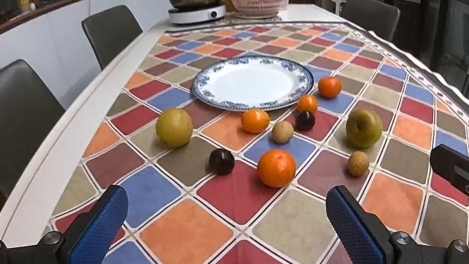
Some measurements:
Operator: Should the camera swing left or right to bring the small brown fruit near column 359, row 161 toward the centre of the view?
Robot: Right
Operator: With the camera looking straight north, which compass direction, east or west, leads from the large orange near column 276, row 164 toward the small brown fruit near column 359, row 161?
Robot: East
